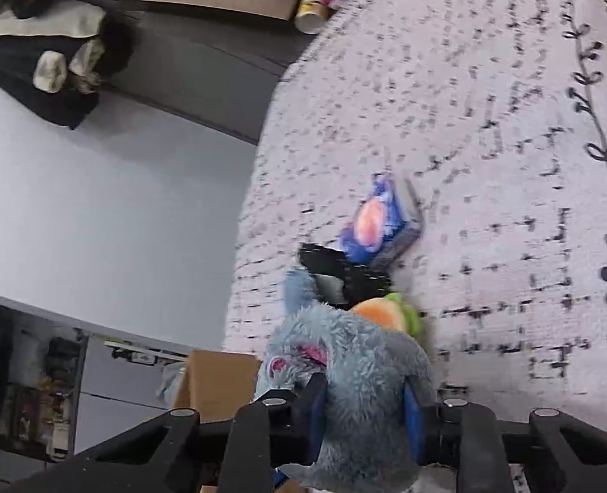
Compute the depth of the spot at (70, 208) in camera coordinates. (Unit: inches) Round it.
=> 54
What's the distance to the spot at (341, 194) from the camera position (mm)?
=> 396
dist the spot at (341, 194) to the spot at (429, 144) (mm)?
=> 126
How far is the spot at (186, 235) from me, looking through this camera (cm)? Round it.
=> 158
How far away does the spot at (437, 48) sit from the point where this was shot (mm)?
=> 317
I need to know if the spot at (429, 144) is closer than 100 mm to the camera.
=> no
